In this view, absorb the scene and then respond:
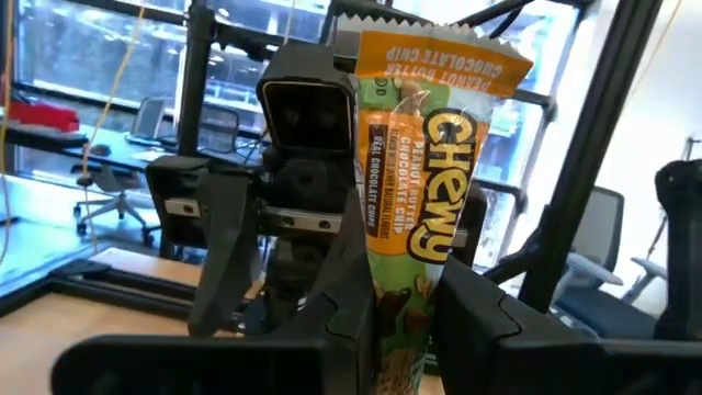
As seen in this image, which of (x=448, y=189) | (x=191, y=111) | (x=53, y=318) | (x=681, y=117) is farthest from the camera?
(x=681, y=117)

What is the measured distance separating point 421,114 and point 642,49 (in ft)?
1.702

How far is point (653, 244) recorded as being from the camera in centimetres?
230.0

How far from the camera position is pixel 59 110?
1.810m

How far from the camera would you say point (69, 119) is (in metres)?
1.850

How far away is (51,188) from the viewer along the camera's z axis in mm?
3066

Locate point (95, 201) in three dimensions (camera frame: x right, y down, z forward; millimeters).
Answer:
(-2065, 1, 2812)

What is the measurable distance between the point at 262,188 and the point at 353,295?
0.137 meters

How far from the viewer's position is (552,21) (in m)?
3.106

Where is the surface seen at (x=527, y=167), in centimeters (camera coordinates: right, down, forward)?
(160.5, -31.5, 328.6)

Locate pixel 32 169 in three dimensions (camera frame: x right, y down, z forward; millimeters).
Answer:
(-2755, -272, 3007)

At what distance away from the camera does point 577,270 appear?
1.657 m

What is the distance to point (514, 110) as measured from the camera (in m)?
3.246

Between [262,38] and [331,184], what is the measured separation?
96.5 centimetres

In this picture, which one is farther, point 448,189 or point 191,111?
point 191,111

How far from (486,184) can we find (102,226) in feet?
10.644

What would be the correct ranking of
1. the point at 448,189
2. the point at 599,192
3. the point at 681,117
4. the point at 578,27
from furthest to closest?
the point at 578,27 > the point at 681,117 > the point at 599,192 > the point at 448,189

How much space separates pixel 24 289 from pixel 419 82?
2.215 feet

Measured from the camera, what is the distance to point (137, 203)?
2.826m

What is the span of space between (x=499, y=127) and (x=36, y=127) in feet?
10.876

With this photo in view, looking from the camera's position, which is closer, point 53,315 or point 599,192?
point 53,315

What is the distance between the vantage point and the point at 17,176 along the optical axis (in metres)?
3.079

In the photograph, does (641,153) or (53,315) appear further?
(641,153)
